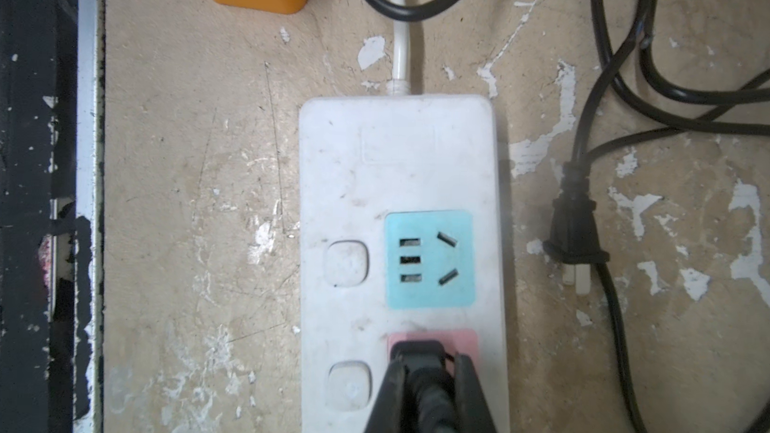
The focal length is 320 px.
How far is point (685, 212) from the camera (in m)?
0.16
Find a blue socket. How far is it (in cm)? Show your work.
Location: (428, 258)
Opposite edges: (385, 261), (473, 257)
Size in the image = √((473 − 385)² + (261 − 257)²) = 88 px
Actual size ≈ 3.3 cm
Depth = focal length × actual size ÷ size in the image = 320 × 3.3 ÷ 88 = 12.0 cm
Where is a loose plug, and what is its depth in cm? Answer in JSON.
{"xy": [575, 234], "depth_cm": 13.0}
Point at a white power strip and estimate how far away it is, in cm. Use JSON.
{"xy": [396, 150], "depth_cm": 12.1}
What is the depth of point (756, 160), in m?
0.16
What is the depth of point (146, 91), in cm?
15.0
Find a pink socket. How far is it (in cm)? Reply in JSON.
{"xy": [468, 341], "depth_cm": 11.5}
